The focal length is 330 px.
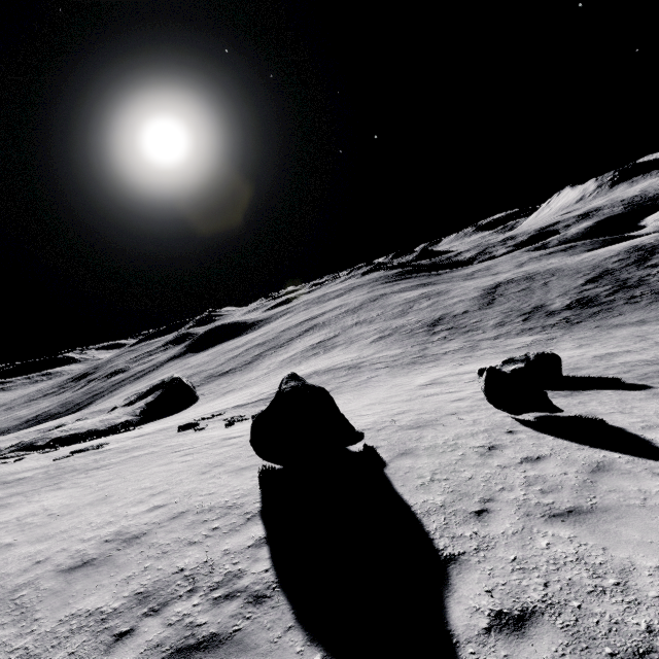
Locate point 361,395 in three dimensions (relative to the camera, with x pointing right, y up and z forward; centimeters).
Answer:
(200, -410, 2034)

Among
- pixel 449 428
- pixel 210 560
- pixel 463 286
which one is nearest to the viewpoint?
pixel 210 560

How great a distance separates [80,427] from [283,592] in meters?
45.2

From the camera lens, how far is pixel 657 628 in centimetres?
344

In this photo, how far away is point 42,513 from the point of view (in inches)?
395

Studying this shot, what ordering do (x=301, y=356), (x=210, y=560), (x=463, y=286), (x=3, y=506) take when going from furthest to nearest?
(x=463, y=286)
(x=301, y=356)
(x=3, y=506)
(x=210, y=560)

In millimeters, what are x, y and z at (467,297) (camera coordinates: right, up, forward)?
(22474, 5263, 53469)

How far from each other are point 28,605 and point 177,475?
4.98 m

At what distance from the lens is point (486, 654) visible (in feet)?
11.7

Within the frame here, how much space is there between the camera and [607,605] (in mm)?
3766

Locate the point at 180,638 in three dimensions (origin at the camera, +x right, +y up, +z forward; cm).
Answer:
(-204, -424, 452)

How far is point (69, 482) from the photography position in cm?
1305

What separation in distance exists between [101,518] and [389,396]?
13.3 m

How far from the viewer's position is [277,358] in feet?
208

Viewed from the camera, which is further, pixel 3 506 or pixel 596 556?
pixel 3 506

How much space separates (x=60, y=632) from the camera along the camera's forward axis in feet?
16.7

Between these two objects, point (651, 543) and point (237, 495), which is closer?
point (651, 543)

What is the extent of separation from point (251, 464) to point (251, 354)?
233 feet

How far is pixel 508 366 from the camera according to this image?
1591 centimetres

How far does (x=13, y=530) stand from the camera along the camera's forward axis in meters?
9.18

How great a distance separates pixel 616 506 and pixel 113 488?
1320cm

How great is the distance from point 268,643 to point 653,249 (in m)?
61.5

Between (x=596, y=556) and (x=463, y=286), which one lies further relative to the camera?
(x=463, y=286)
